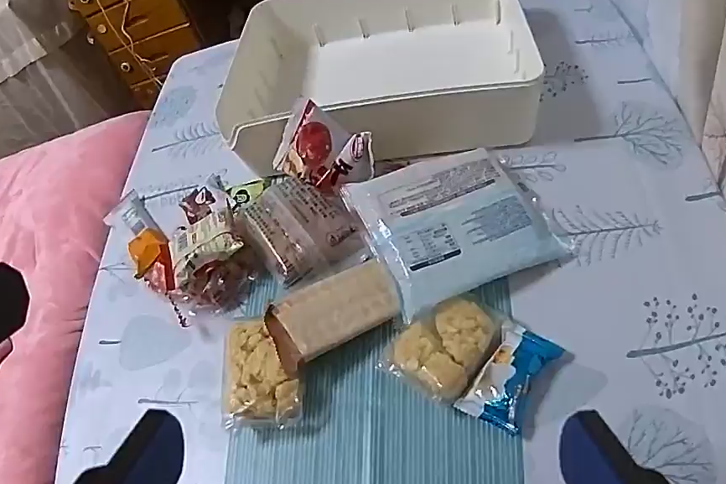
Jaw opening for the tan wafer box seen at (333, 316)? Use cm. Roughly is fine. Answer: 5 centimetres.
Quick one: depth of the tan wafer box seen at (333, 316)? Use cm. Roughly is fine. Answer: 39 centimetres.
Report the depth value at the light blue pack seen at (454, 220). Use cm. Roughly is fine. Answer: 40 centimetres.
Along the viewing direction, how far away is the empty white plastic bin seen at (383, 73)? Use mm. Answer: 571 millimetres.
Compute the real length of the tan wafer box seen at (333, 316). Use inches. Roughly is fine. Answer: 4 inches.
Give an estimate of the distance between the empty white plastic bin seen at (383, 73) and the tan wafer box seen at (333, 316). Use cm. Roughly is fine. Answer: 32 centimetres.
